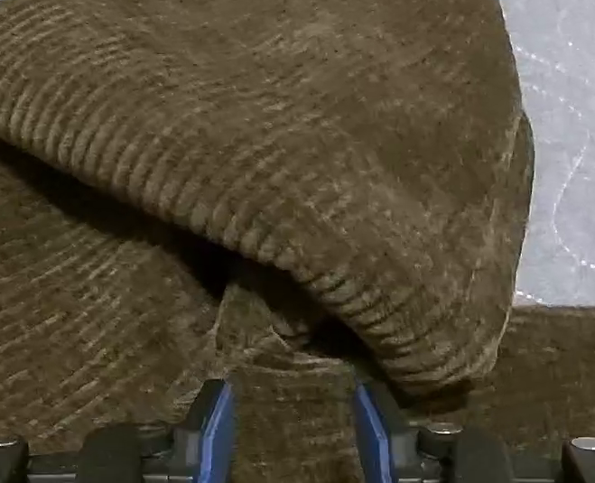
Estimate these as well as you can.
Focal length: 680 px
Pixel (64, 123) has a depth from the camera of 23.2 centimeters.
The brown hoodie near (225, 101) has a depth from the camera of 24.4 centimeters.
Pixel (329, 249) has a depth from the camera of 20.9 centimeters.
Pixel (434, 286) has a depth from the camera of 21.0 centimeters.
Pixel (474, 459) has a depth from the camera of 9.3 centimeters.
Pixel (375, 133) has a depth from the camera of 25.3 centimeters.
